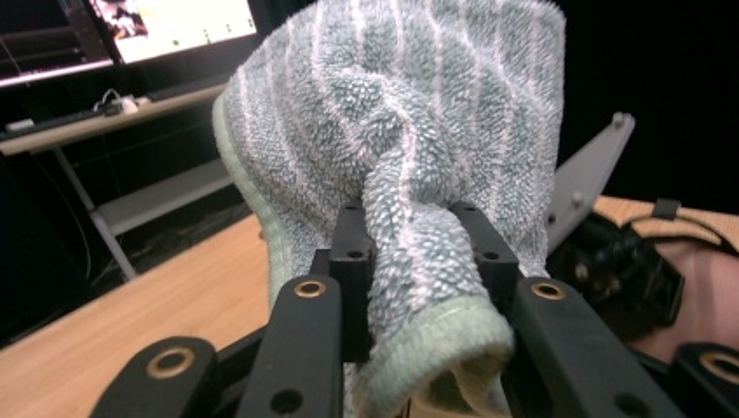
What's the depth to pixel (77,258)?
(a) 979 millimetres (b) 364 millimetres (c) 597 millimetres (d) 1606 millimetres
d
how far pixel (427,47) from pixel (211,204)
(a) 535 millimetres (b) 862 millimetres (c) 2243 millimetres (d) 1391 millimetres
c
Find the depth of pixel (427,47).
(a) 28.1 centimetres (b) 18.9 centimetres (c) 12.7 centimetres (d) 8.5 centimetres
c
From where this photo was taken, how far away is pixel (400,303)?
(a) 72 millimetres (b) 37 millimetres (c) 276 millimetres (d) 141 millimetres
a
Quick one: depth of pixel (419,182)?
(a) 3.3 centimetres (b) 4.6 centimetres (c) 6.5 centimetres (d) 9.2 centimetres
d
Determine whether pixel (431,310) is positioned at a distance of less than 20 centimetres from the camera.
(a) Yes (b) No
a
